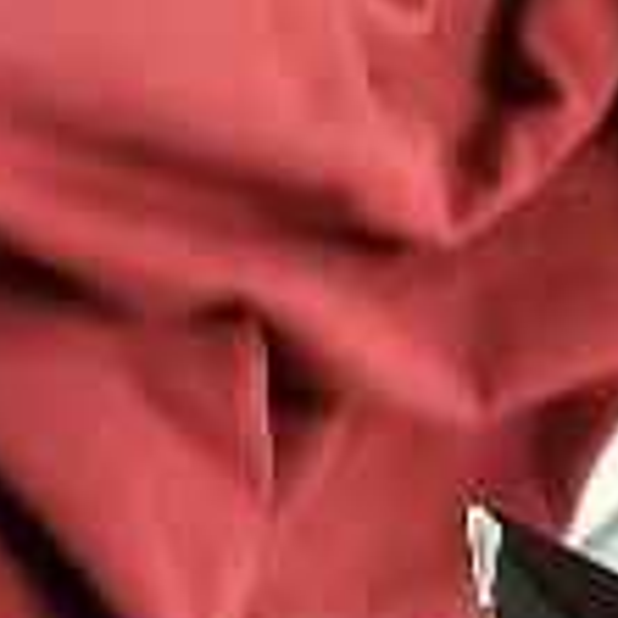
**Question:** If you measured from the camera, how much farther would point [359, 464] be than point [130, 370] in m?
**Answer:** approximately 0.072 meters

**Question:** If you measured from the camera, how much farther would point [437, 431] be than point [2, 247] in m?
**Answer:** approximately 0.104 meters

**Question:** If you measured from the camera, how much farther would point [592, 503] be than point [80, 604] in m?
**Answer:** approximately 0.162 meters

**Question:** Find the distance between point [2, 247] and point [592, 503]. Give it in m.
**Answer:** approximately 0.261 meters

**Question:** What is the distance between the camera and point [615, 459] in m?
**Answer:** approximately 0.467 meters

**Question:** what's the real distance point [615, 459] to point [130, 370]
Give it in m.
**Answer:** approximately 0.223 meters

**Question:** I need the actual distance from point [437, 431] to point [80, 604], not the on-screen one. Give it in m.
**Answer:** approximately 0.122 meters

